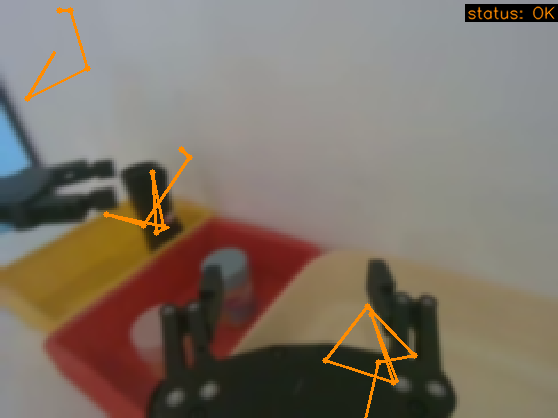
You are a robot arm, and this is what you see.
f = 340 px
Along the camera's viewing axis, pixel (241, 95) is 38.4cm out.
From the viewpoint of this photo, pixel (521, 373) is 29.1cm away.
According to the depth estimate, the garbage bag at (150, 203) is 42.5cm from the camera.
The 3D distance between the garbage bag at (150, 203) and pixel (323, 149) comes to 22.4cm.
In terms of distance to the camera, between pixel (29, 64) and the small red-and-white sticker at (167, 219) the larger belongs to pixel (29, 64).
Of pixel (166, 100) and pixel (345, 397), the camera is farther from pixel (166, 100).
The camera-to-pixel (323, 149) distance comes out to 35.7cm.
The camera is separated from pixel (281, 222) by 44.4cm.
